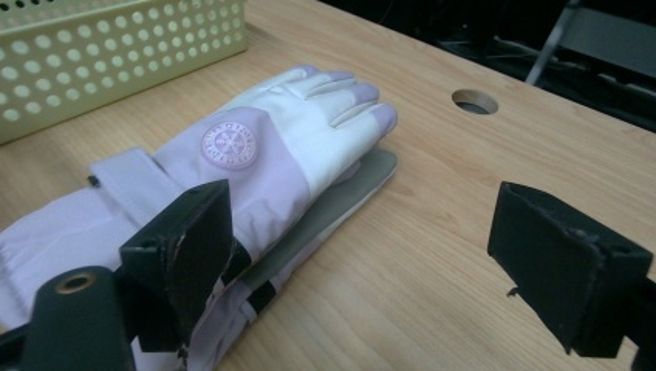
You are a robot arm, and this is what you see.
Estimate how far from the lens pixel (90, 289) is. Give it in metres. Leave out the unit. 0.058
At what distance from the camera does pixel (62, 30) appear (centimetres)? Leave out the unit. 25.9
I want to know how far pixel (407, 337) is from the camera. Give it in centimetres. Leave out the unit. 18.8
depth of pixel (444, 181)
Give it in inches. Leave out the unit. 10.8
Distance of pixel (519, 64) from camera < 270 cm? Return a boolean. True
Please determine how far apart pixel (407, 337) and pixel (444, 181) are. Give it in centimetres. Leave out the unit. 13.3
